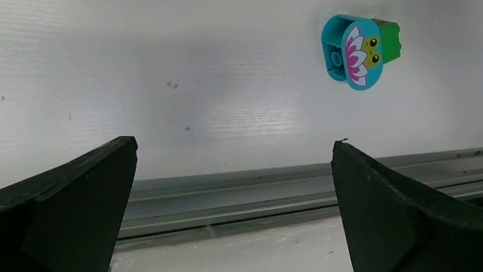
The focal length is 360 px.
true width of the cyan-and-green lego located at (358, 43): 6.5cm
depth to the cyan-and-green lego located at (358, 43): 29.9cm
